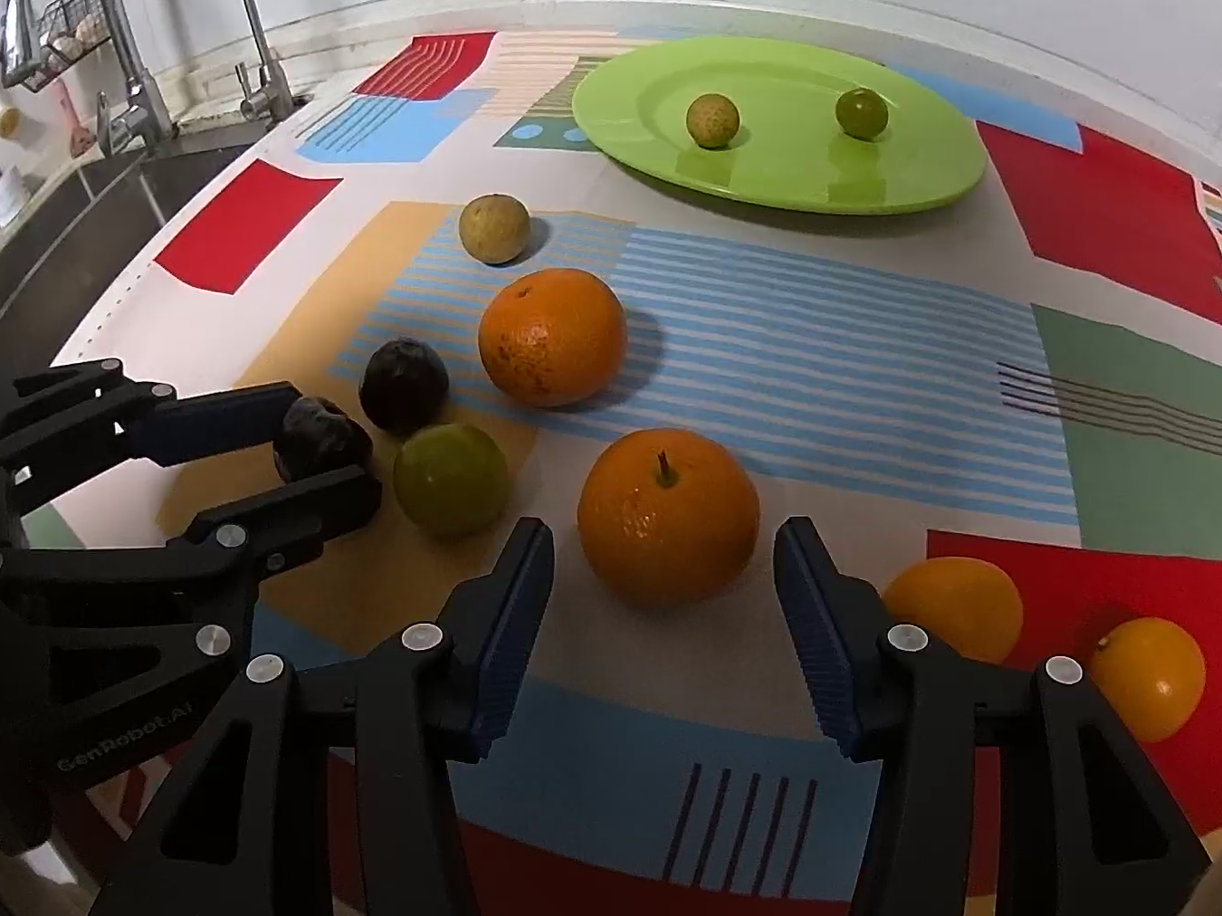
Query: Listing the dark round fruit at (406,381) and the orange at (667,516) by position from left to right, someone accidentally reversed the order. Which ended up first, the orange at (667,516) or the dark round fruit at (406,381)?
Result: the orange
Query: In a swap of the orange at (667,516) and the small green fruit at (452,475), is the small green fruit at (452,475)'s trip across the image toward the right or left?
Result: right
